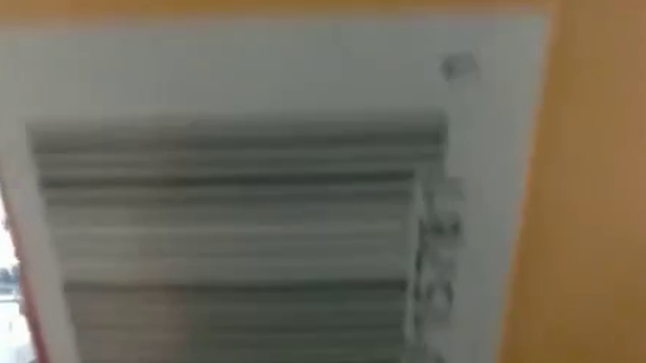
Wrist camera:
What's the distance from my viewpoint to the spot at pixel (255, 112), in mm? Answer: 40 mm.
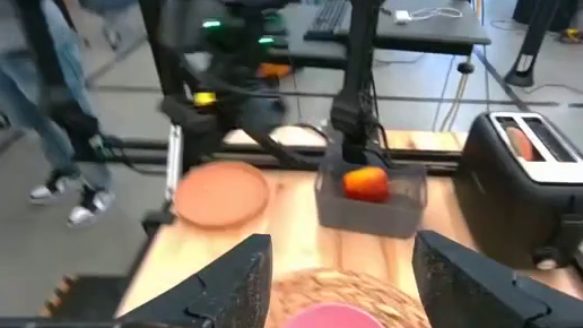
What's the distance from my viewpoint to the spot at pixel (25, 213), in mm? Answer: 1933 mm.
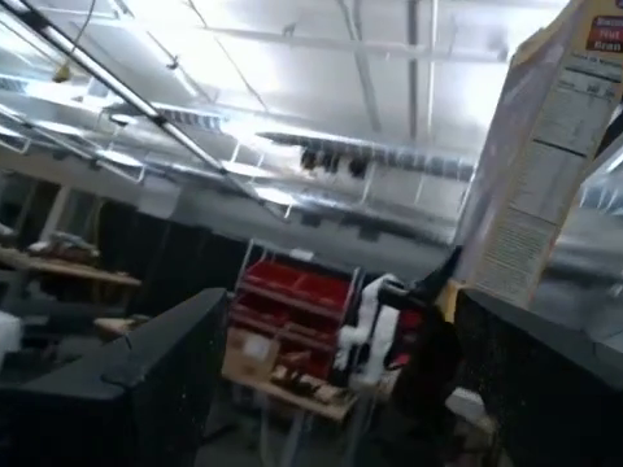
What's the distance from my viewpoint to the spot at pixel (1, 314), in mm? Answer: 2928 mm.
